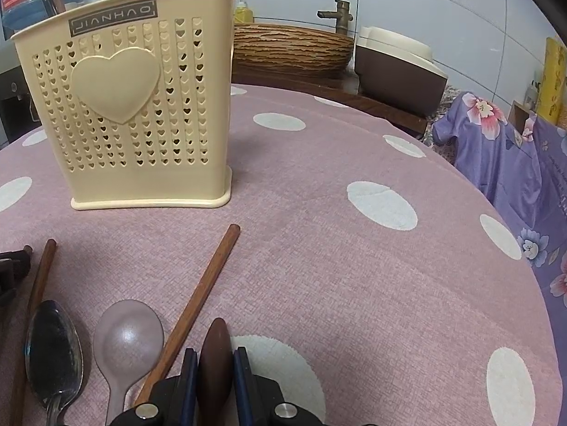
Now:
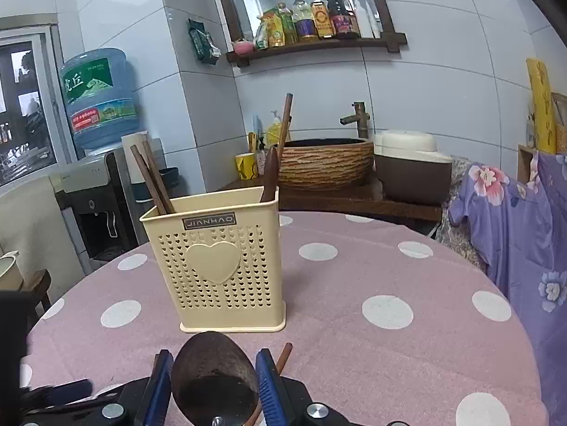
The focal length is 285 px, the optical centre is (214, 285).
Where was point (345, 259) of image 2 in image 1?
[317, 133]
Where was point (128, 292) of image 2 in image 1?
[24, 168]
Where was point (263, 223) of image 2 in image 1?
[205, 14]
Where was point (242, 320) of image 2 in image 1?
[160, 187]
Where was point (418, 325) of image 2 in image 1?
[425, 232]
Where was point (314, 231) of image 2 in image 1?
[275, 102]
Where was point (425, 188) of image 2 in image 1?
[413, 94]
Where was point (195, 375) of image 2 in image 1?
moved
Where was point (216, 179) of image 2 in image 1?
hidden
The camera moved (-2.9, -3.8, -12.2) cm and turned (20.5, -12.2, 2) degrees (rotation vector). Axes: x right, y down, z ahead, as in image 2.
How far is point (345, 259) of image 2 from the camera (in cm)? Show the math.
Match in image 1: (317, 133)
Lens distortion: too large to triangulate
Depth by eye ~ 43.5 cm
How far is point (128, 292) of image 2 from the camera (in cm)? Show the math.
Match in image 1: (24, 168)
Lens distortion: too large to triangulate
Depth by eye ~ 48.5 cm
